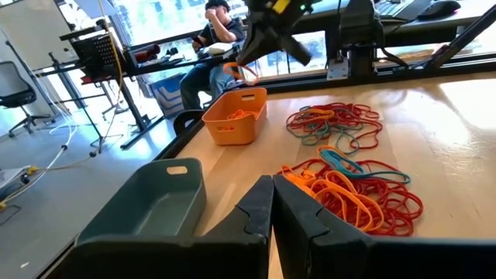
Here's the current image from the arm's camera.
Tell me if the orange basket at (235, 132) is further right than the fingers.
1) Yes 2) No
2
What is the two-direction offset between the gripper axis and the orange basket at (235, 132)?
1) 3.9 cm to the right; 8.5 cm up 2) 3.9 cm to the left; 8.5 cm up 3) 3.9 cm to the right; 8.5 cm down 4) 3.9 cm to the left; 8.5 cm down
4
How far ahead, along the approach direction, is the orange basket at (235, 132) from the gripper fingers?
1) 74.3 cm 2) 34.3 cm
2
